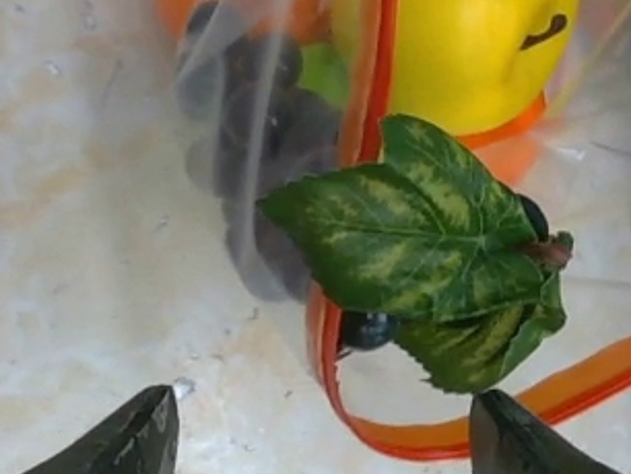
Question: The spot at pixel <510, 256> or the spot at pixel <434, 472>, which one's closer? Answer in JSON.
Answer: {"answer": "spot at pixel <510, 256>"}

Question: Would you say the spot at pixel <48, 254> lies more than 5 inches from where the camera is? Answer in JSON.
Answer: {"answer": true}

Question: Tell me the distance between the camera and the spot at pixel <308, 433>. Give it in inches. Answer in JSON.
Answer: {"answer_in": 13.4}

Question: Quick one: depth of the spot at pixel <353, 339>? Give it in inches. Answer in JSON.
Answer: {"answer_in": 6.5}

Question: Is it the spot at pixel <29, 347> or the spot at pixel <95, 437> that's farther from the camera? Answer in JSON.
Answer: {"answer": "spot at pixel <29, 347>"}

